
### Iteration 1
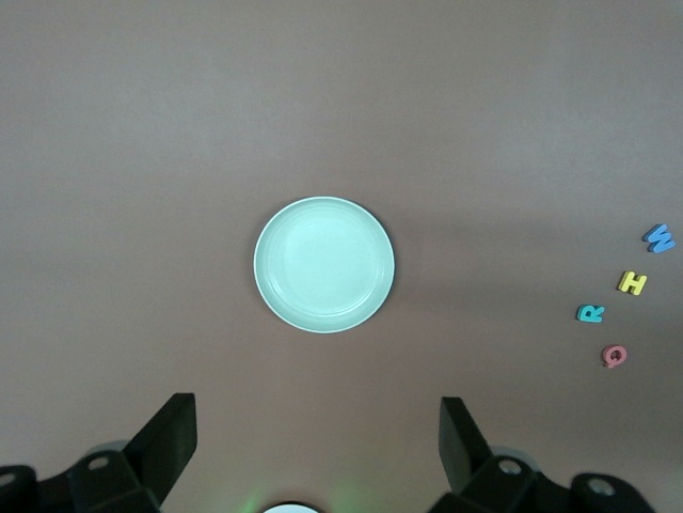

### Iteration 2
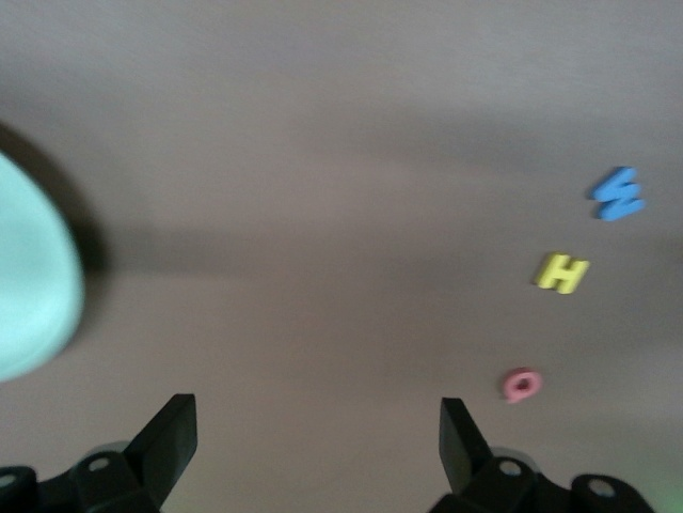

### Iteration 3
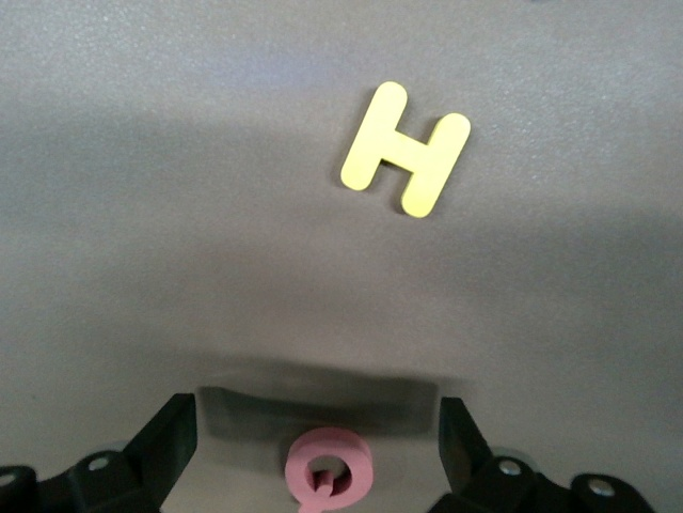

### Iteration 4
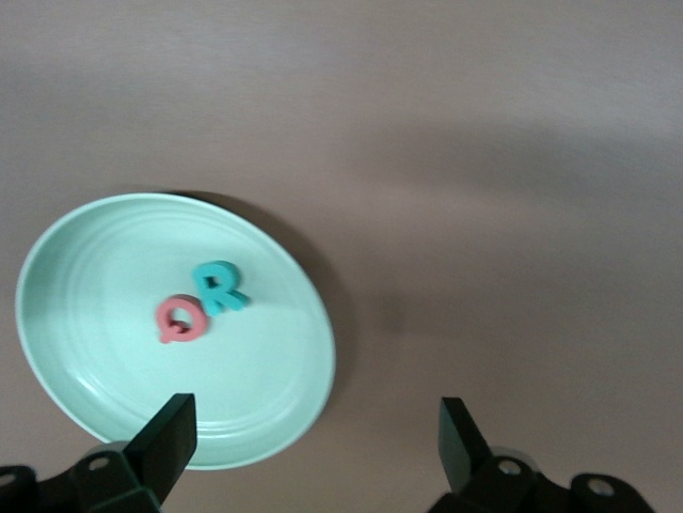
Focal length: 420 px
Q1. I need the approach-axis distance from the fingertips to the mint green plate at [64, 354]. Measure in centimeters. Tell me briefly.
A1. About 11.2cm.

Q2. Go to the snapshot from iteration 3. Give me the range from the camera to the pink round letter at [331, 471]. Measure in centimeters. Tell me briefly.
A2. Approximately 16.0cm.

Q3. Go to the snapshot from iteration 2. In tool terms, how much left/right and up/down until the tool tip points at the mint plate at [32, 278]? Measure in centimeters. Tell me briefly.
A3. It needs 21.1cm left and 3.9cm up.

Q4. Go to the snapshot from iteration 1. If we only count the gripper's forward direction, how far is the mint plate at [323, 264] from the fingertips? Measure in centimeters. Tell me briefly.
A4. It's 44.7cm.

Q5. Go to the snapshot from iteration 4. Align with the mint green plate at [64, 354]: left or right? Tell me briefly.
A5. left

